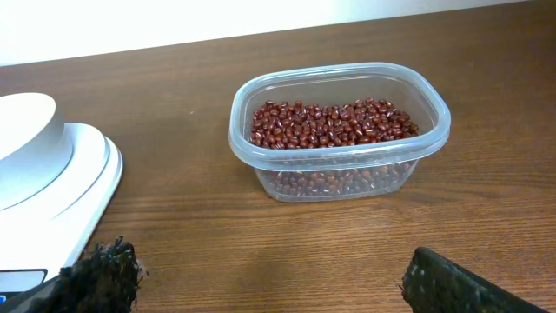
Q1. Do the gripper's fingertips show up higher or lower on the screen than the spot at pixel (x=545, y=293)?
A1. Higher.

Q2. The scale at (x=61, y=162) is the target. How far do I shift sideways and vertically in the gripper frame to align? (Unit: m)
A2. Left by 0.189 m / down by 0.036 m.

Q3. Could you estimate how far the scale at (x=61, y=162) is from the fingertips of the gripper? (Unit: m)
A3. Approximately 0.243 m.

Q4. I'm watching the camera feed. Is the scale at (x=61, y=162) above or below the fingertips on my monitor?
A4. Above.

